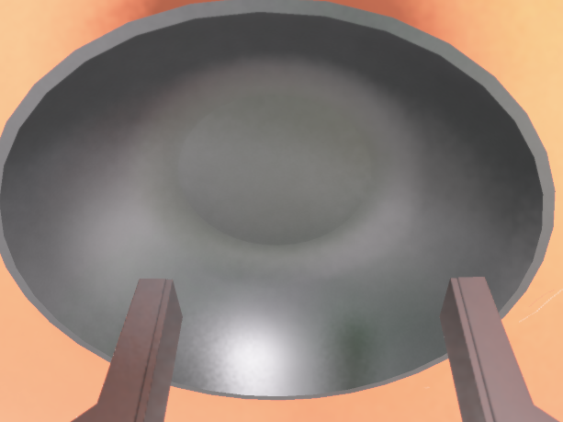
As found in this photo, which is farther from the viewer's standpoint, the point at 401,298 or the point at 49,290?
the point at 401,298

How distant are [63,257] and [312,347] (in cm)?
9.7

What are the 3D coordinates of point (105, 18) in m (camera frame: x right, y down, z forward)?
(-0.049, -0.053, 0.156)

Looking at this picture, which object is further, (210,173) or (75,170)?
(210,173)

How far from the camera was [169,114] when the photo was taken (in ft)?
0.561

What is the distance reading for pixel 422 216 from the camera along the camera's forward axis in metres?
0.190

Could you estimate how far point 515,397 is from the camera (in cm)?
10.2

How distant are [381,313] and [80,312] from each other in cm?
10.6

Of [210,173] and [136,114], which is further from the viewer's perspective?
[210,173]

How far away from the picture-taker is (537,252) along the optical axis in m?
0.156

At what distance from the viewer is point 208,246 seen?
0.211 metres

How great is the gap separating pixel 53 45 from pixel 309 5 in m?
0.088

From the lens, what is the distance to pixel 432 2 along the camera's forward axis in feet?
0.498

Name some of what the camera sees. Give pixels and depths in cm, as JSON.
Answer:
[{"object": "bowl", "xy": [271, 192], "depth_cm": 19.3}]

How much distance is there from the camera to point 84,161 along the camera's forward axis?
166 millimetres

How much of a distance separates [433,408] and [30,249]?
229 millimetres

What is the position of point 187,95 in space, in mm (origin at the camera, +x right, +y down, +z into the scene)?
(-28, -34, 166)

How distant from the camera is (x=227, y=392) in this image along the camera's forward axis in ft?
0.686
